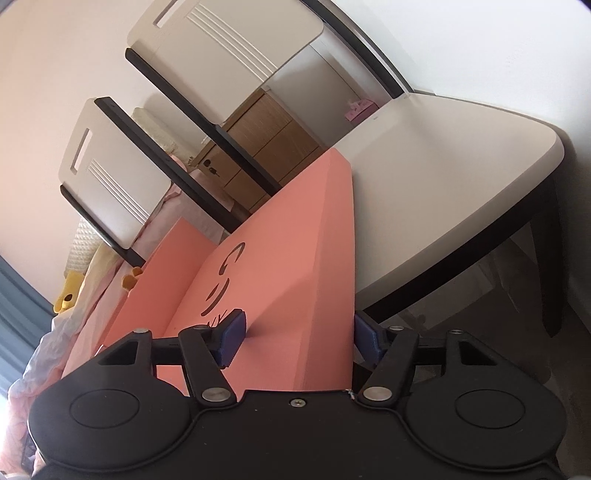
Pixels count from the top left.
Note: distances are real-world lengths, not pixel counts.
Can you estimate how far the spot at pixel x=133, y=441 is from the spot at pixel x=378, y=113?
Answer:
Approximately 19.9 in.
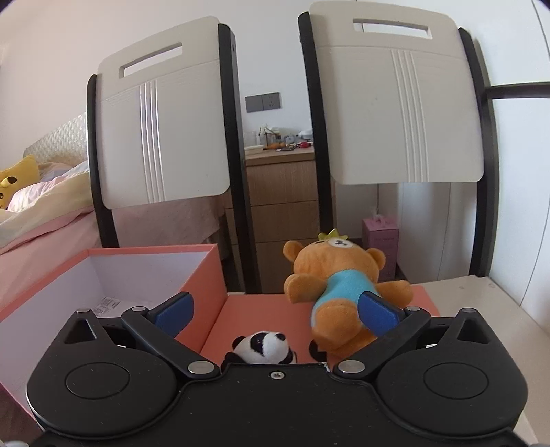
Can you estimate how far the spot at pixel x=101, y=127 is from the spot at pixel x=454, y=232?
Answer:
Approximately 33.0 in.
